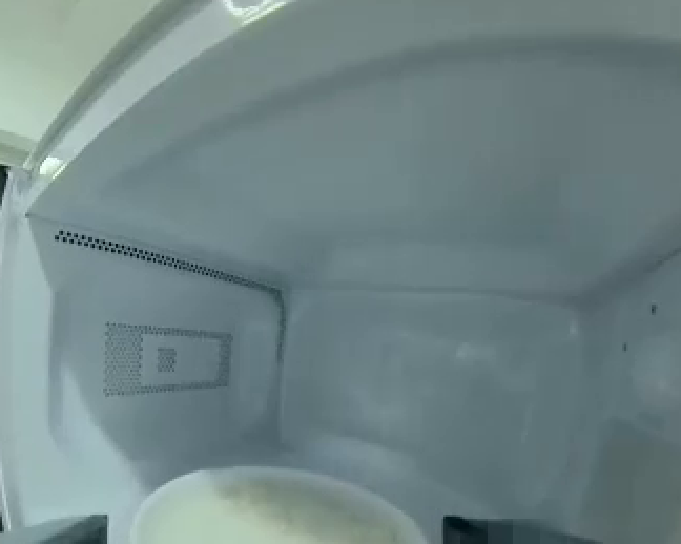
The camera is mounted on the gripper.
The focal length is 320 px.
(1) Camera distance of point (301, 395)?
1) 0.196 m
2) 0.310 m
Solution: 2
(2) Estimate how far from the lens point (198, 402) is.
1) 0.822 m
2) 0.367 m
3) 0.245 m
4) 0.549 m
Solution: 3
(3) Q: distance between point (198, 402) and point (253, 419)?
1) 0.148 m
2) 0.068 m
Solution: 2
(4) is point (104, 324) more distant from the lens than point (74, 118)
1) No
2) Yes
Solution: 2
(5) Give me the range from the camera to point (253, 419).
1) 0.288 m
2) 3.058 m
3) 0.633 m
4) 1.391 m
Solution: 1
